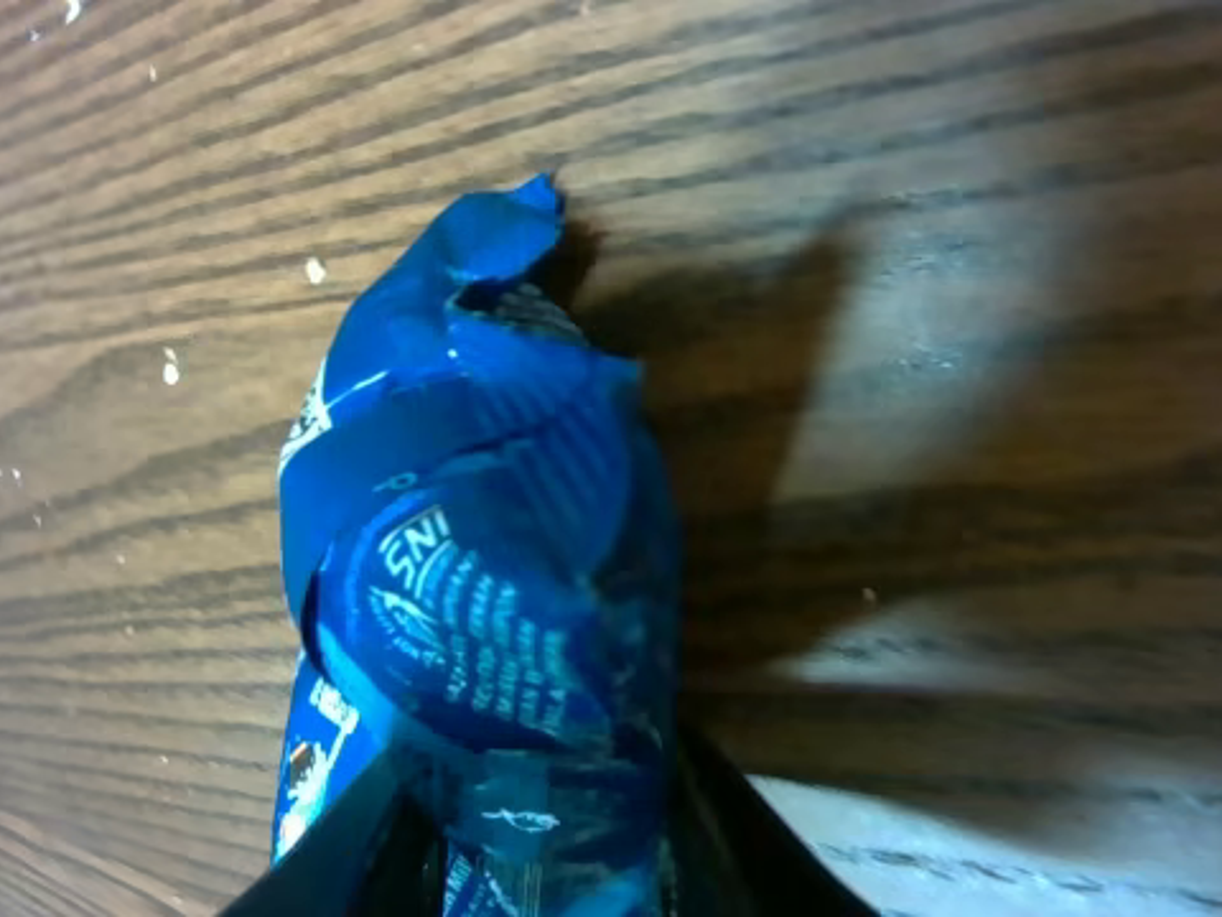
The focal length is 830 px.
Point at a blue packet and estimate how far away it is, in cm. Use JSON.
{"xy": [484, 531], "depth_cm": 6.9}
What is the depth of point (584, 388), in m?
0.08
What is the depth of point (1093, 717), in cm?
7.7
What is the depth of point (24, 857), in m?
0.22
